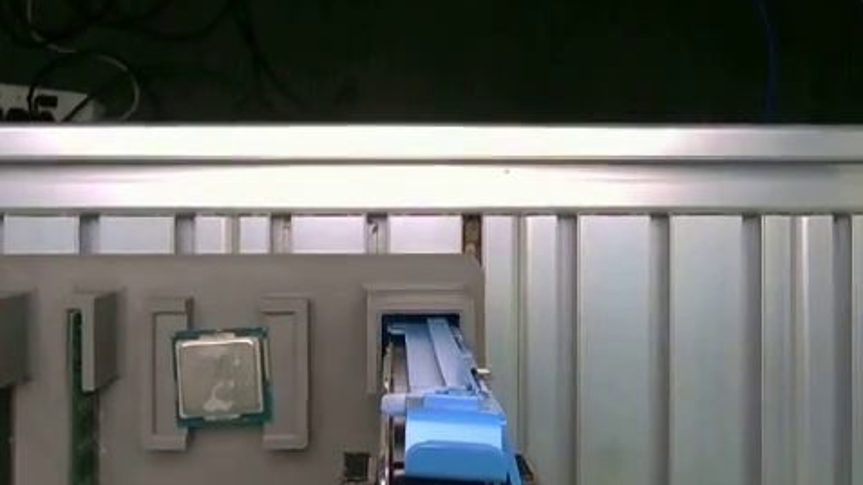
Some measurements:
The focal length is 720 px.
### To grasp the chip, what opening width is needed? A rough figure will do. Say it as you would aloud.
four centimetres

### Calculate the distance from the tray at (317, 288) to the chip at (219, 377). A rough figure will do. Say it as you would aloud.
five centimetres

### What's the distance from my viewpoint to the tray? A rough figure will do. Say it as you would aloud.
twenty-nine centimetres

